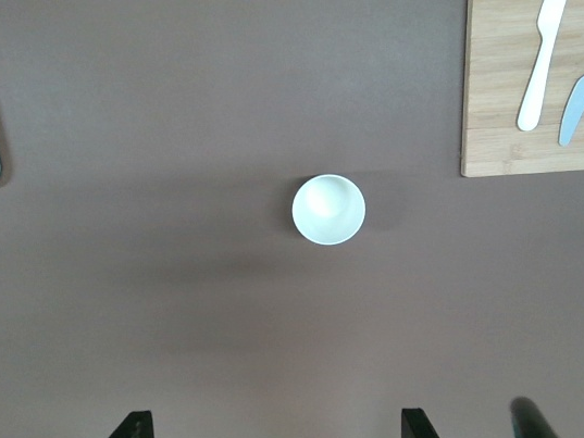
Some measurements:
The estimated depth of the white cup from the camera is 50.8 centimetres.
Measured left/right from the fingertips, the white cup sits 4.2 centimetres right.
